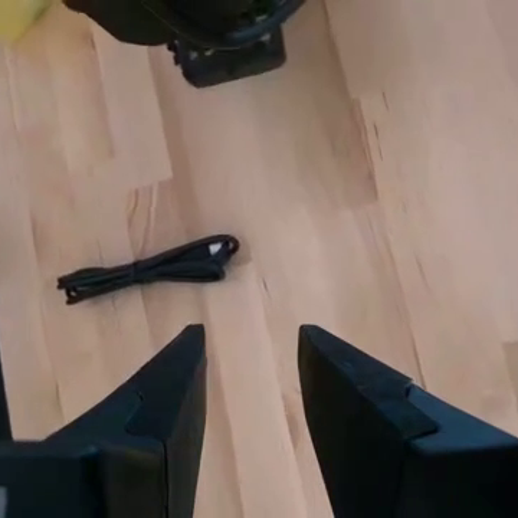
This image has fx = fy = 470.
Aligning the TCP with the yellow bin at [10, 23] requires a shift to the left.
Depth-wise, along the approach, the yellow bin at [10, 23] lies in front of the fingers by 35.7 centimetres.
